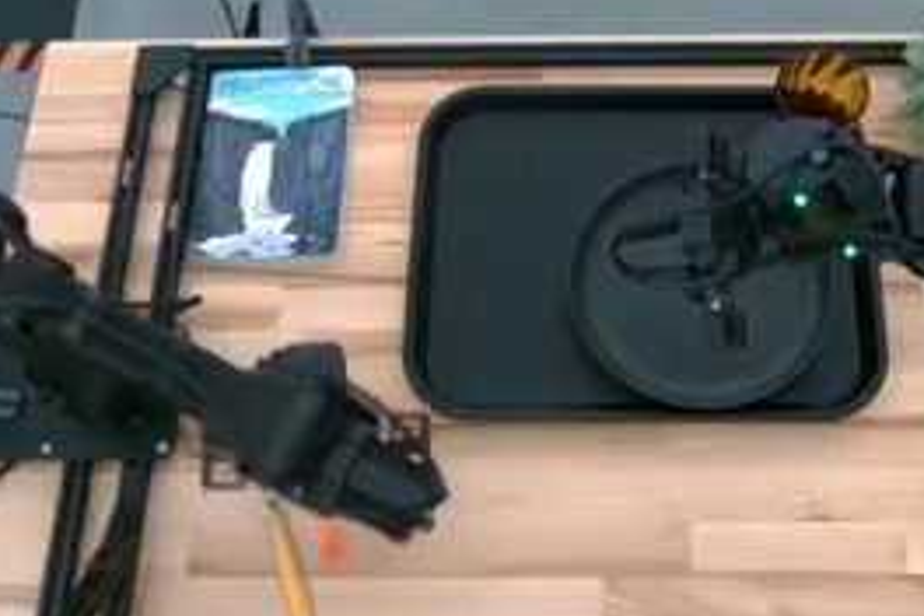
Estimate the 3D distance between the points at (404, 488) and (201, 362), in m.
0.166
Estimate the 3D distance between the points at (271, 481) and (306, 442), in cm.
3.3
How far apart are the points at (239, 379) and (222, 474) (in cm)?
20.7
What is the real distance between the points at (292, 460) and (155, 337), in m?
0.116
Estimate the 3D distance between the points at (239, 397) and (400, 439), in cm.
20.9
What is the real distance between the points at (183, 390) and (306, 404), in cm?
7.7
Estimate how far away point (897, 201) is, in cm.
81.5
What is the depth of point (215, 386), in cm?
71.0
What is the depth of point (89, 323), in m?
0.673
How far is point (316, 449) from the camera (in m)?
0.739
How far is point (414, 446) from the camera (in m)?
0.901
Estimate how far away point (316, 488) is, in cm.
76.1
